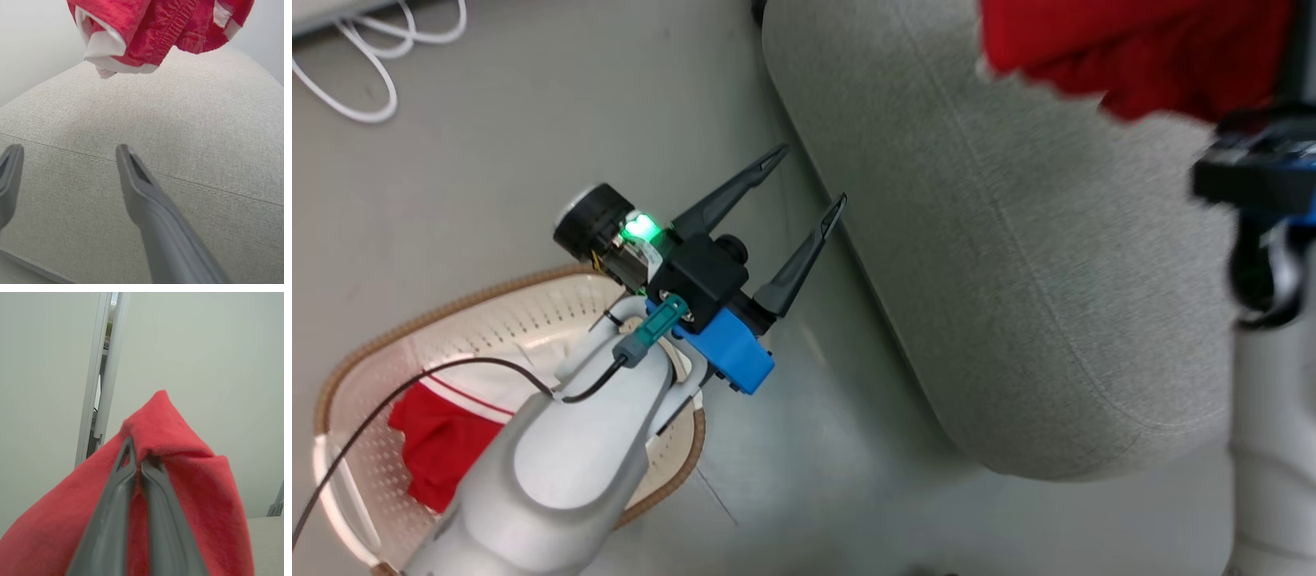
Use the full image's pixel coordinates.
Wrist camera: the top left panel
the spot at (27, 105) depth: 363 mm
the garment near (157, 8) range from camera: 198 mm
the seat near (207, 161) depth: 298 mm
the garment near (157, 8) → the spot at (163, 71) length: 338 mm
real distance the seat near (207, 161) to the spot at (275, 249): 102 mm
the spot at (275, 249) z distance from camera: 272 mm
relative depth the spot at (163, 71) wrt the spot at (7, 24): -121 mm
